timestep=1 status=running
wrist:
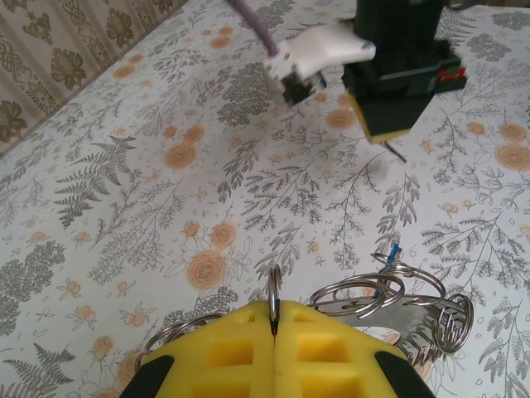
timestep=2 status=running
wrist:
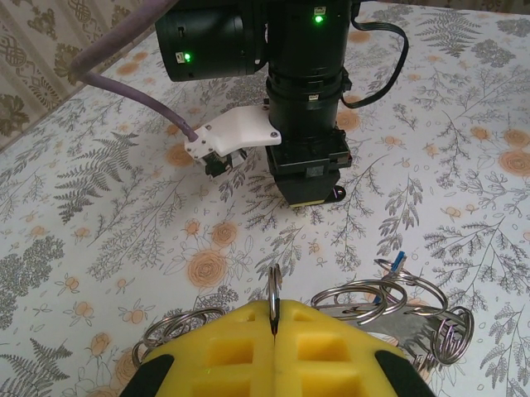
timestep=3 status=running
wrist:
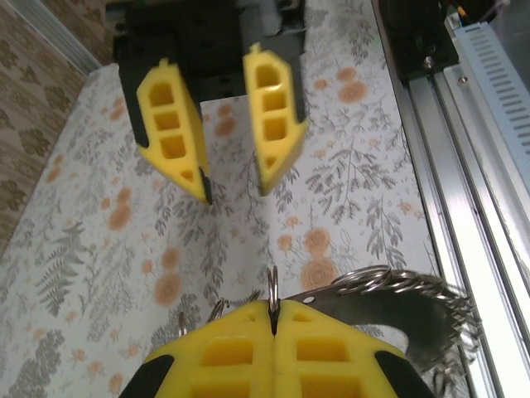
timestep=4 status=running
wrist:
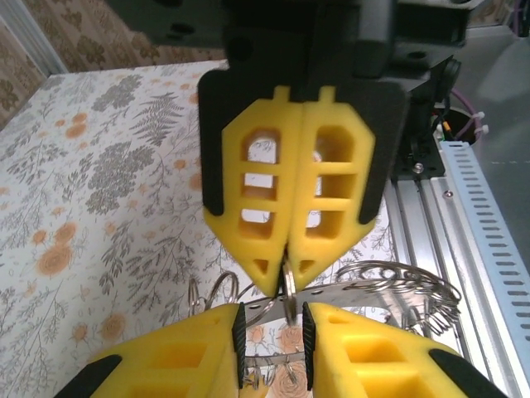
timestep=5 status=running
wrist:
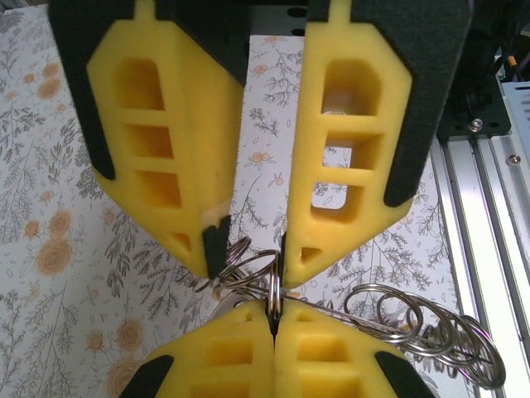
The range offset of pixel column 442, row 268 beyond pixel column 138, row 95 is 22.9 centimeters.
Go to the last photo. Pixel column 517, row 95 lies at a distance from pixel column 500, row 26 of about 10.6 centimeters.
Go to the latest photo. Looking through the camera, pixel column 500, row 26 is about 28.7 centimeters away.
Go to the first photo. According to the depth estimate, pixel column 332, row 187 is 36.8 centimeters from the camera.
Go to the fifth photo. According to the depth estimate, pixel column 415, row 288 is 29.6 centimeters from the camera.
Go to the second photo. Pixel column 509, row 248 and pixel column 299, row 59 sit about 26.5 centimeters from each other.
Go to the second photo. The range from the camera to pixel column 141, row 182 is 40.7 centimeters.
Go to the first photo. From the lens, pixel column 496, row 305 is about 27.3 centimeters away.
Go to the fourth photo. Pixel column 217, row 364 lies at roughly 6.3 centimeters from the camera.
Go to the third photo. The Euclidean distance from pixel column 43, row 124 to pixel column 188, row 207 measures 53.6 centimeters.
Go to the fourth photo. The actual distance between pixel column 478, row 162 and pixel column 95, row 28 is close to 80.4 centimeters.
